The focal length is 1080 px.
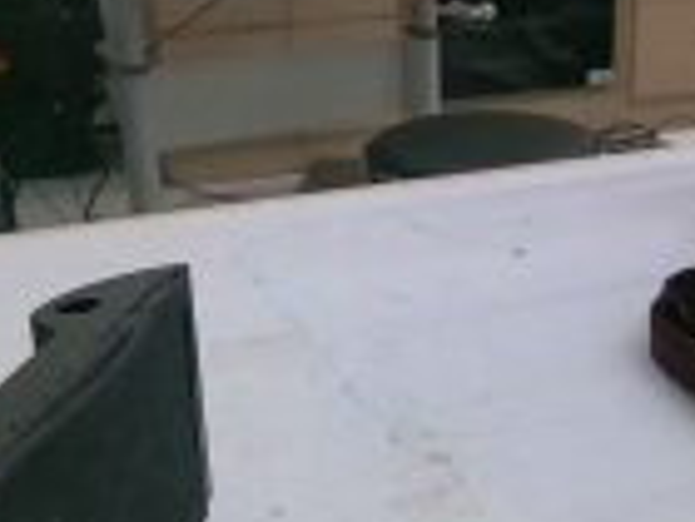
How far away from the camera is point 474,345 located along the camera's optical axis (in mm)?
315

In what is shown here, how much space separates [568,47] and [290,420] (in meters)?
2.804

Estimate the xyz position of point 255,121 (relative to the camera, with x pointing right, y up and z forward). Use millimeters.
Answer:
(-155, 246, 1969)

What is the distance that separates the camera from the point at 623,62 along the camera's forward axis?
9.614 feet

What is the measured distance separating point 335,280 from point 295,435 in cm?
10.3

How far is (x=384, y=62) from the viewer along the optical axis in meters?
2.053

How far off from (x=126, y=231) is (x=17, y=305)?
73mm

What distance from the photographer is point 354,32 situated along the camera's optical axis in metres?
2.542

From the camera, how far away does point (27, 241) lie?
41.7cm

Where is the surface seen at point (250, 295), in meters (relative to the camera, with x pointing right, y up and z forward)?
(-0.030, -0.011, 0.359)

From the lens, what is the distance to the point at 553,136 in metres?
1.400

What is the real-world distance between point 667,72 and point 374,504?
9.674 ft

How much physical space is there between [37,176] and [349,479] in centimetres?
264.3

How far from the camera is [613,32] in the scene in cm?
293.7

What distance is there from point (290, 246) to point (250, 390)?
0.368 feet

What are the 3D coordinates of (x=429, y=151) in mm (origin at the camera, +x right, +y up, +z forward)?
(106, 137, 1357)

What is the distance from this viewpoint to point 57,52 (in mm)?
2675

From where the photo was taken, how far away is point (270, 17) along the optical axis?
2.510 m
